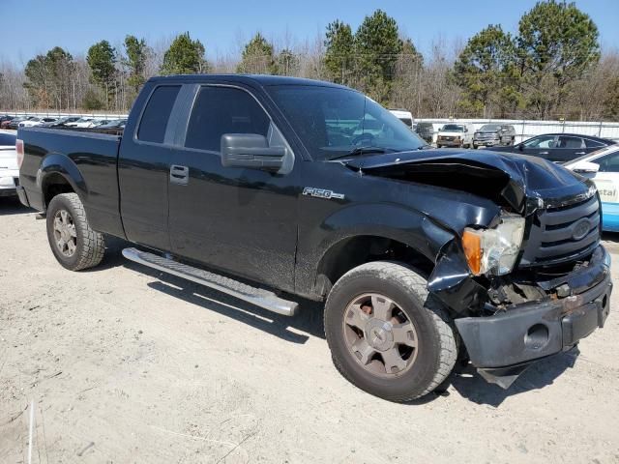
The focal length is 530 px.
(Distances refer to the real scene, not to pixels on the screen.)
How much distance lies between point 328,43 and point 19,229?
5263 centimetres

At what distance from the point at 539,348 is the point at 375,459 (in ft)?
3.54

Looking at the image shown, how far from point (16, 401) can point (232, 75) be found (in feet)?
9.05

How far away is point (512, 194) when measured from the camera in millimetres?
2932

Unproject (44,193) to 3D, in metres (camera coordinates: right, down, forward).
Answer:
(-2.97, -0.43, 5.93)

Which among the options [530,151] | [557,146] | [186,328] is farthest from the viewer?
[557,146]

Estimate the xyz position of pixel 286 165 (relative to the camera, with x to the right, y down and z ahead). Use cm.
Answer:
(-15, -45, 360)

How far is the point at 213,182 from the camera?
13.2 ft

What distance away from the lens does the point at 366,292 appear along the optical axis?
3.26 meters

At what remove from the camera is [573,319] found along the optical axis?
299 centimetres

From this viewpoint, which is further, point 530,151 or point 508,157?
point 530,151

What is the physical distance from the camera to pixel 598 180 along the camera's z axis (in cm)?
779

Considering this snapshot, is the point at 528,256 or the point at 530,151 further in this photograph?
the point at 530,151

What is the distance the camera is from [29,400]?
3299 mm

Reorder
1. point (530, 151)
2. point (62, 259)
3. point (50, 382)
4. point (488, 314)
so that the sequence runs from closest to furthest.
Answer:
point (488, 314) → point (50, 382) → point (62, 259) → point (530, 151)

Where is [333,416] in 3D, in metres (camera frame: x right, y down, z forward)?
(0.14, 1.11, 3.19)

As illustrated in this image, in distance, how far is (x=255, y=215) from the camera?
379 cm

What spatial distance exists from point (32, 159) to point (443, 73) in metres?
56.4

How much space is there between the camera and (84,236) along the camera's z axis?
18.0 ft

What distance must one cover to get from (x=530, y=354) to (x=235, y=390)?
1.82 meters

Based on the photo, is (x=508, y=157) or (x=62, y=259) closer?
(x=508, y=157)

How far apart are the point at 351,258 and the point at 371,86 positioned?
5321 centimetres

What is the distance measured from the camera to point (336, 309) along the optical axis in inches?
135
